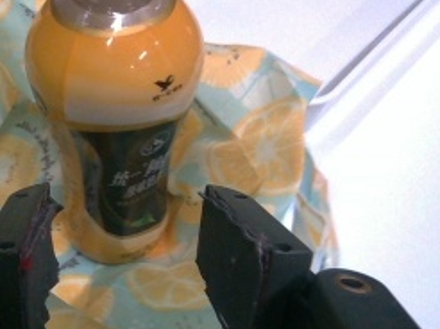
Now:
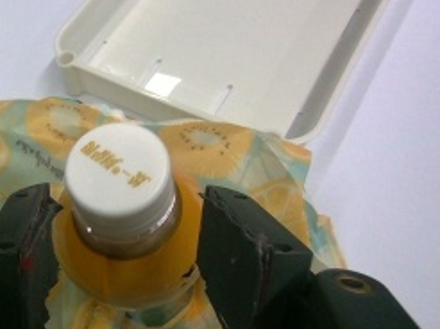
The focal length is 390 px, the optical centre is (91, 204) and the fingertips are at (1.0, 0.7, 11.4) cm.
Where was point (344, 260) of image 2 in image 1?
[335, 235]
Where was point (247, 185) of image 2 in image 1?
[248, 103]
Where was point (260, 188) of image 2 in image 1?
[261, 109]
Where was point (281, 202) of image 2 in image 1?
[280, 120]
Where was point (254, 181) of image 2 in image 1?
[257, 101]
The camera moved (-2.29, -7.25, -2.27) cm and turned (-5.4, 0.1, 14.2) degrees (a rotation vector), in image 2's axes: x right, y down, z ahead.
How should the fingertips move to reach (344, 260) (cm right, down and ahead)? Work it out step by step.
In image 1: (335, 235)
Lens distortion: small
Without the rotation = (335, 235) rotated by (5.4, -0.1, -14.2) degrees = (331, 138)
Disparity in y = 138 - 260 = -122 px
Pixels from centre = 138 - 204 = -66 px
Depth = (focal length * move down - pixels from centre * move ahead) / disparity = (390 * (-7.25) - (-66) * (-2.27)) / (-122) = (-2827.5 - 149.82) / (-122) = -2977.32 / (-122) = 24.4 cm
Right of the camera: about 16.0 cm
Down from the camera: about 3.5 cm
Offset = (right, down, depth) - fingertips = (16.0, 3.5, 24.4) - (1.0, 0.7, 11.4) = (15.0, 2.8, 13.0) cm
Would the fingertips close on that exact spot? no
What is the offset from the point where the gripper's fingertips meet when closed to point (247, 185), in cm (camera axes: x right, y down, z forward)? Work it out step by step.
In image 1: (248, 103)
Lens distortion: small
Without the rotation = (248, 103) rotated by (5.4, -0.1, -14.2) degrees = (217, 26)
Disparity in y = 26 - 185 = -159 px
Pixels from centre = 26 - 204 = -178 px
Depth = (focal length * move down - pixels from centre * move ahead) / disparity = (390 * (-7.25) - (-178) * (-2.27)) / (-159) = (-2827.5 - 404.06) / (-159) = -3231.56 / (-159) = 20.3 cm
Right of the camera = (x - centre x) * depth / focal length = (247 - 91) * 20.3 / 390 = 8.1 cm
Down from the camera = (y - centre y) * depth / focal length = (185 - 204) * 20.3 / 390 = -1.0 cm
Offset = (right, down, depth) - fingertips = (8.1, -1.0, 20.3) - (1.0, 0.7, 11.4) = (7.1, -1.7, 8.9) cm
Would the fingertips close on that exact spot? no
